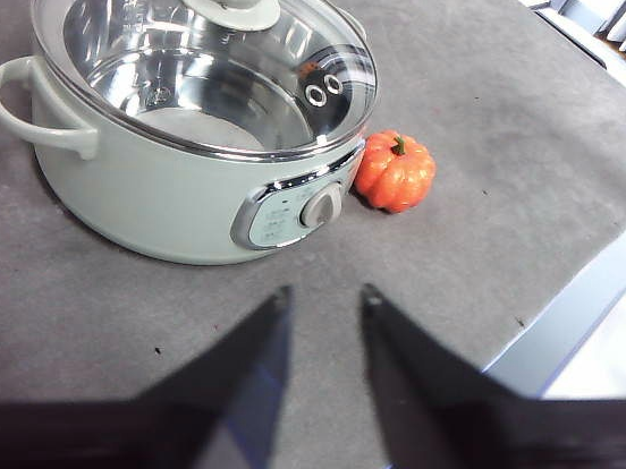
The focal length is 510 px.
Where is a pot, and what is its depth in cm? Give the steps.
Pixel: (161, 186)
Endpoints: (30, 18), (352, 180)
Apparent span = √((352 − 30)² + (180 − 18)²) = 360 px
Actual span ≈ 23.4 cm
Depth = focal length × actual span / apparent span = 510 × 23.4 / 360 = 33.1 cm
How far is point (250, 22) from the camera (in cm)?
34.2
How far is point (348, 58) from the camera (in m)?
0.431
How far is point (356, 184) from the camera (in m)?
0.500
